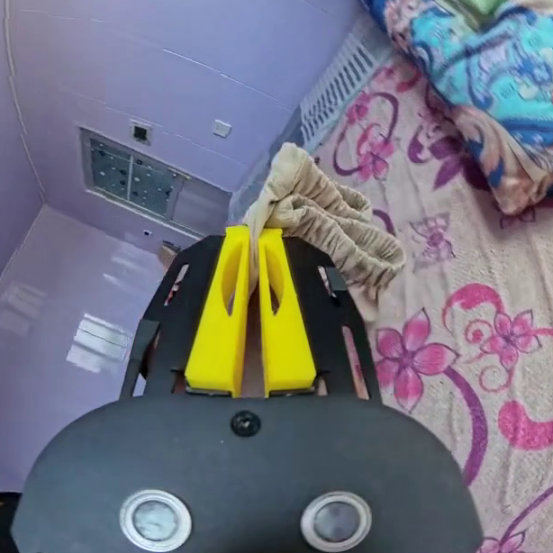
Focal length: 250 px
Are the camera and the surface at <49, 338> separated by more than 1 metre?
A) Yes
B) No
A)
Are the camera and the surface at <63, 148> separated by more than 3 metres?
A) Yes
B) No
B)
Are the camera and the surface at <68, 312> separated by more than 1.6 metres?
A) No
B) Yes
B)
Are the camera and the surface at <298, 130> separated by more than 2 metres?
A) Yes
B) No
B)
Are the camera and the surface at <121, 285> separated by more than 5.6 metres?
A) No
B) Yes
A)
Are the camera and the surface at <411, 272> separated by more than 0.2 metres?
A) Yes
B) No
A)
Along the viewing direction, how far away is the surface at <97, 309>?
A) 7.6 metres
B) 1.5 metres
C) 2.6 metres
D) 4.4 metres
C)
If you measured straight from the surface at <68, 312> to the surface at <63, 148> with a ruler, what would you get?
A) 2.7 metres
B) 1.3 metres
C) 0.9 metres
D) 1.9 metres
D)
